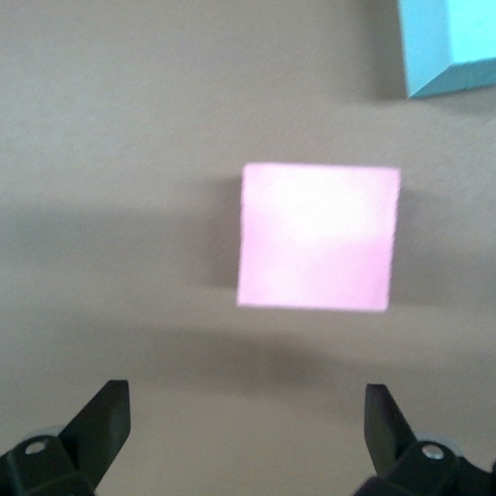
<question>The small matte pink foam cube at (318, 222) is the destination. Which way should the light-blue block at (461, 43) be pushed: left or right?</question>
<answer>left</answer>
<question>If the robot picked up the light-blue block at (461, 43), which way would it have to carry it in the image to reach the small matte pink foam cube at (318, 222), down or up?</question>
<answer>down</answer>
